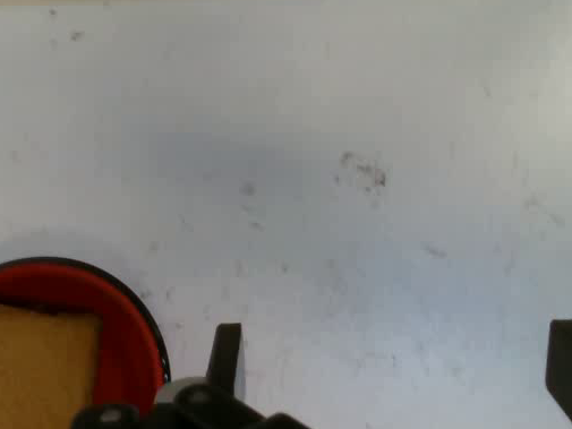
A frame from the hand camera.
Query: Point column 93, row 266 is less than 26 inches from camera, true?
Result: Yes
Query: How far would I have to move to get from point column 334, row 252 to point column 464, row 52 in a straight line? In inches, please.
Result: About 6.7 inches
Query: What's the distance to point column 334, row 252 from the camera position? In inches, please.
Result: About 17.5 inches
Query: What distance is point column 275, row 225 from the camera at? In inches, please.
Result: About 17.7 inches
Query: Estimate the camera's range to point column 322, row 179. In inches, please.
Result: About 18.1 inches
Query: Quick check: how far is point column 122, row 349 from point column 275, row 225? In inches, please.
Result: About 4.9 inches
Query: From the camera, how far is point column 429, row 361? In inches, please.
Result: About 16.6 inches
